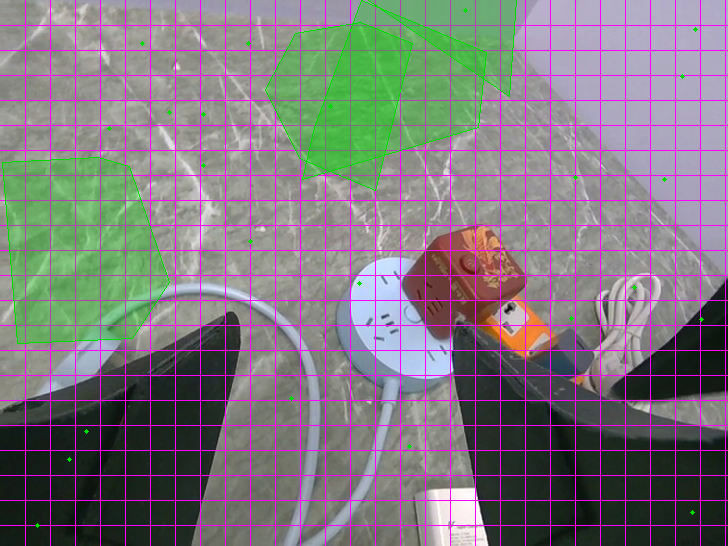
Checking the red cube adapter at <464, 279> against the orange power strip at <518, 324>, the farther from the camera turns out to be the orange power strip.
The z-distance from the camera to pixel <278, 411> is 28.3 cm.
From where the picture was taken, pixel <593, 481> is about 6.0 cm away.
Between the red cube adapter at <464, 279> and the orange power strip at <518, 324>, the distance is 10.5 cm.
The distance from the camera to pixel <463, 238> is 30.4 cm.
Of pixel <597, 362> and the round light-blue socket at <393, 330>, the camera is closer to the round light-blue socket at <393, 330>.
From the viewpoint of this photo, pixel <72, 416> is 6.6 cm away.
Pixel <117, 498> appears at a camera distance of 7.8 cm.
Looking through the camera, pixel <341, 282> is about 35.7 cm away.
